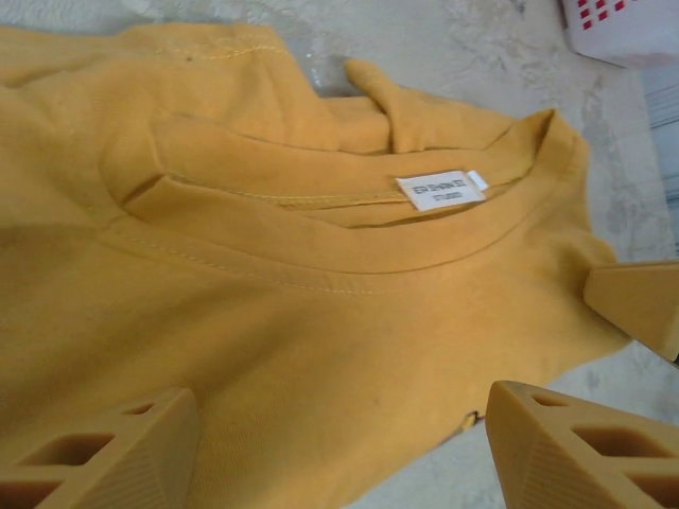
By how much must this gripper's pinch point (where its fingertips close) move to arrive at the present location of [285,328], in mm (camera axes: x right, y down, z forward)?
(-15, -12, 25)

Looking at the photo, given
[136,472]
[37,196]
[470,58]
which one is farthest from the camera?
[470,58]

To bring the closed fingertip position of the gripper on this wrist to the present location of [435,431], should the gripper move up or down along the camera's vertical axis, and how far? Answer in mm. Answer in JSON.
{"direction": "down", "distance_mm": 28}

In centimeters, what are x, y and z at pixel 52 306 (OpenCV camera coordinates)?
(-6.7, 1.3, 9.7)

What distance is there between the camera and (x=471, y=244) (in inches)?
6.44

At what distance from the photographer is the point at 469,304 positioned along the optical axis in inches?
6.26

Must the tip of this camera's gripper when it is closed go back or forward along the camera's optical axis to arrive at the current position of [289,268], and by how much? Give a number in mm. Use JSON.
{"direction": "forward", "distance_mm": 30}

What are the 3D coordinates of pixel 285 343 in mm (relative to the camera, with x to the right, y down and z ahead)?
(-14, 26, 117)

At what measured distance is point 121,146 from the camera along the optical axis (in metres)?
0.10

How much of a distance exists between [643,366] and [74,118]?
492 millimetres

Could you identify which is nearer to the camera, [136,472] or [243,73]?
[136,472]

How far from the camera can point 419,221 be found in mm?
154

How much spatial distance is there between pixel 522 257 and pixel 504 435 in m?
0.11

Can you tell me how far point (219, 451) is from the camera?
9.9 cm

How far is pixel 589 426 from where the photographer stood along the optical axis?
2.79 inches

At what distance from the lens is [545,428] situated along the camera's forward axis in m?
0.07

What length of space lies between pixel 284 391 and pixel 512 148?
17.1cm

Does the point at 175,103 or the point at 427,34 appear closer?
the point at 175,103

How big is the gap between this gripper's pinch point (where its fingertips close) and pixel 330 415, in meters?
0.02

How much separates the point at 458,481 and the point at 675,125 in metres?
0.61

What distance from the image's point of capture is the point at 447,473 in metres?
0.21

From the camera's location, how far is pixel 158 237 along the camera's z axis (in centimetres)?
11.0

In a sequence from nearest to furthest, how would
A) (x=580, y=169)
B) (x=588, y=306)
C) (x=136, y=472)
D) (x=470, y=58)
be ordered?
(x=136, y=472)
(x=588, y=306)
(x=580, y=169)
(x=470, y=58)

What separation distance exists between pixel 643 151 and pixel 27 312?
2.011 feet

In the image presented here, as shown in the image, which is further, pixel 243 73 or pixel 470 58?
pixel 470 58

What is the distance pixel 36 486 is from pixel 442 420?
121mm

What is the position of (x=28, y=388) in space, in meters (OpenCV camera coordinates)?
(-0.069, 0.031, 0.092)
